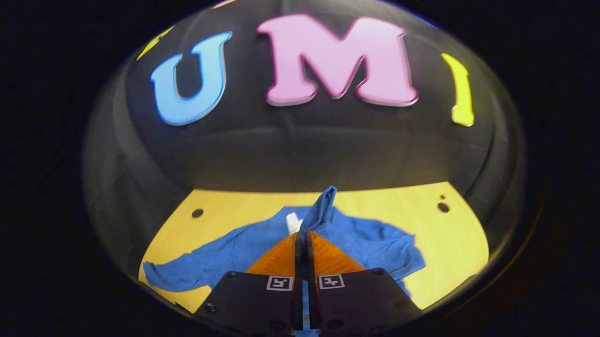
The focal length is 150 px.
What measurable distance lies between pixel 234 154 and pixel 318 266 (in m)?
0.437

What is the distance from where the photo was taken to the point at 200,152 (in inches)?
16.80

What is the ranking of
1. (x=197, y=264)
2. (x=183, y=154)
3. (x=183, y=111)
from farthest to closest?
(x=183, y=154) > (x=183, y=111) > (x=197, y=264)

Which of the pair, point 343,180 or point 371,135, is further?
point 343,180

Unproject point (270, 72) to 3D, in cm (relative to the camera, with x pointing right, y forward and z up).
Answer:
(-7.0, 26.9, 26.2)

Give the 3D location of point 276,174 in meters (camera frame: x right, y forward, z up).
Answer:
(-0.077, 0.475, -0.009)

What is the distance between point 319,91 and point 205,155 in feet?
1.376

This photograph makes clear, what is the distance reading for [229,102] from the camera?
0.321 metres

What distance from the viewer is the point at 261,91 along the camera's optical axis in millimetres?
304

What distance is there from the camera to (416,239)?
26.4 centimetres

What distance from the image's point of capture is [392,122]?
1.042 feet

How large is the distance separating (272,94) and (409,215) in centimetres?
53.1

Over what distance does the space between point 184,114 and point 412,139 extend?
689mm

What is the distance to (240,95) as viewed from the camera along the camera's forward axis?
1.014 ft

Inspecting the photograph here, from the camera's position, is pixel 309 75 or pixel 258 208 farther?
pixel 258 208

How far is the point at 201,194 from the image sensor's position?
0.558 m

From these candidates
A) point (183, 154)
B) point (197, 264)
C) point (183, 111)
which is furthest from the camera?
point (183, 154)

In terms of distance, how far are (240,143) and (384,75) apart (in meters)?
0.434

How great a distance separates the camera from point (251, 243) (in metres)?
0.331

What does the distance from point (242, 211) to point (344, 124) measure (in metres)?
0.431

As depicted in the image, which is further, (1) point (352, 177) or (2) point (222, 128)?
(1) point (352, 177)

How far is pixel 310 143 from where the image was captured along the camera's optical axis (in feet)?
1.280

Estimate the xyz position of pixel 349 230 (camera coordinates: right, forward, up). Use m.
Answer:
(0.119, 0.332, -0.165)
